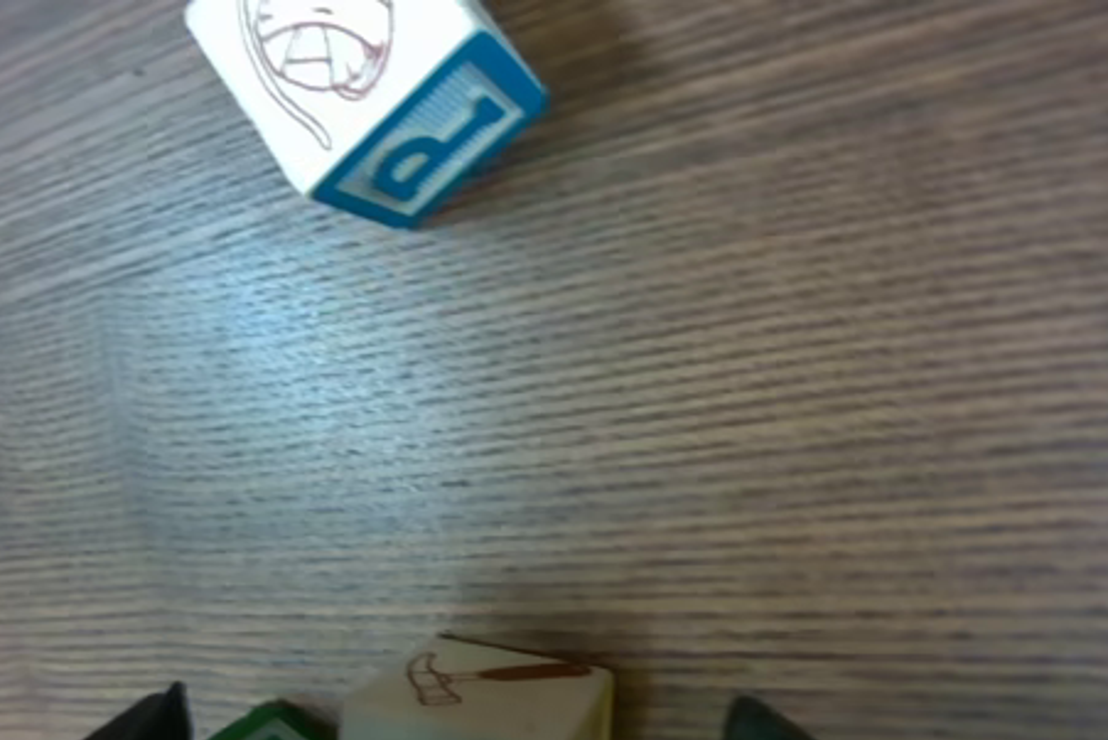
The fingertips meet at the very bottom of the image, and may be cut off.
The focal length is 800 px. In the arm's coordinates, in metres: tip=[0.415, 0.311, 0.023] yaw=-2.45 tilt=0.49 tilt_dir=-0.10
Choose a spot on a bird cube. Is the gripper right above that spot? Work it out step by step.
Bird cube: at (389, 89)
Spot straight below the gripper: (461, 723)
Error right in the image ≈ -0.009 m
Error up in the image ≈ 0.075 m
Image right, in the arm's axes = (cos(yaw), sin(yaw)) = (cos(-2.45), sin(-2.45)) = (-0.770, -0.638)
Image up, in the arm's axes = (-sin(yaw), cos(yaw)) = (0.638, -0.770)
Move = error right × image right + error up × image up = -0.009 × (-0.770, -0.638) + 0.075 × (0.638, -0.770) = (0.055, -0.052) m
Goal = tip + move = (0.415, 0.311) + (0.055, -0.052) = (0.470, 0.259) m
Length of the move = √(0.055² + (-0.052)²) = 0.076 m
Lined up (within 0.02 m)? 0.076 ≥ 0.02, so no
